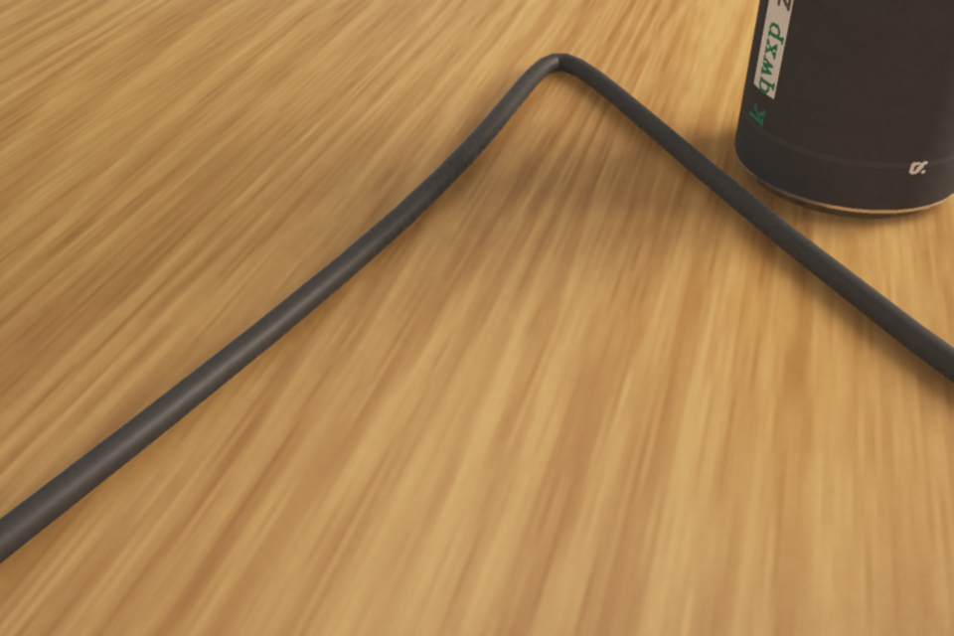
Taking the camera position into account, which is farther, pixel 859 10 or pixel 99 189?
pixel 99 189

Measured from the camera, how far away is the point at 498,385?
225 mm

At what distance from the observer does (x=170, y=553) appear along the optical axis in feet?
0.606

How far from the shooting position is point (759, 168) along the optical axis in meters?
0.294

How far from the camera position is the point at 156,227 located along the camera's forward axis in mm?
277

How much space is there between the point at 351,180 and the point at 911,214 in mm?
161

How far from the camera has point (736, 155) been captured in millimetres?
307

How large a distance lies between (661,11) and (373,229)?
8.51 inches

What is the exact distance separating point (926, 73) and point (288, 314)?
0.558 feet

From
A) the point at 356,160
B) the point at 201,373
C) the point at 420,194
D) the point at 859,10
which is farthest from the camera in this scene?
the point at 356,160

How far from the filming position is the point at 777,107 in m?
0.281

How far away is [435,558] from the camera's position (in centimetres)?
18.4

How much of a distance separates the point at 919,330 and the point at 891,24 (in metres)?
0.078

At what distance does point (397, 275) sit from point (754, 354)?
90mm

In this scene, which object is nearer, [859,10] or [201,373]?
[201,373]

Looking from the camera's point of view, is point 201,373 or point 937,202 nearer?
point 201,373

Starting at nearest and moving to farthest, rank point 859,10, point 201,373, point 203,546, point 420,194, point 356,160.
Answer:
1. point 203,546
2. point 201,373
3. point 859,10
4. point 420,194
5. point 356,160

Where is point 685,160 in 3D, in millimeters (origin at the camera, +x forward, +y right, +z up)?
(306, 63, 47)

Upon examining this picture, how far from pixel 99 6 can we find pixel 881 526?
1.200ft

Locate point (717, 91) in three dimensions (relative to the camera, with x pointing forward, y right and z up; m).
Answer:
(0.357, 0.085, 0.079)

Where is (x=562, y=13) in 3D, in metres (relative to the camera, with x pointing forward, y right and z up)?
(0.420, 0.036, 0.126)

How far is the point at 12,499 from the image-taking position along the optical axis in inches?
7.68

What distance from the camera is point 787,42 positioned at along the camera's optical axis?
0.271m
